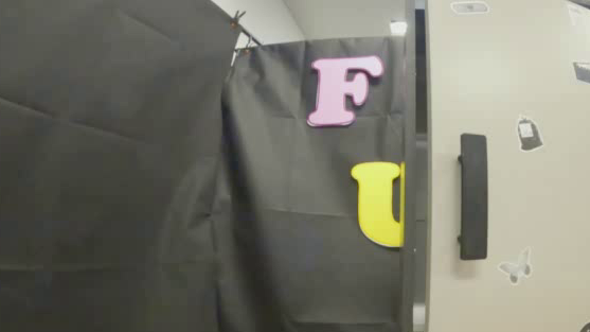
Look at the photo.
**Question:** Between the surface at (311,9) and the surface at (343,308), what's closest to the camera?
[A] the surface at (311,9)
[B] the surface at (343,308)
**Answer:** [B] the surface at (343,308)

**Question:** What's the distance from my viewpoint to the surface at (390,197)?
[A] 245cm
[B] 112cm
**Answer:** [B] 112cm

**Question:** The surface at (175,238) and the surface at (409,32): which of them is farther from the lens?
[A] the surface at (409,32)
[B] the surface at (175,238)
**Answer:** [B] the surface at (175,238)

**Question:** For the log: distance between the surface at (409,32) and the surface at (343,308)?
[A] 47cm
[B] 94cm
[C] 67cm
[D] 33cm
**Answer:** [B] 94cm

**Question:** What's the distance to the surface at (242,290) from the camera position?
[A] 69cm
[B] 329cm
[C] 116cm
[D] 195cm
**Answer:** [C] 116cm

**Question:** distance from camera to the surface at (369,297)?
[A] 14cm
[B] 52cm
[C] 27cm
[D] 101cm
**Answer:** [D] 101cm

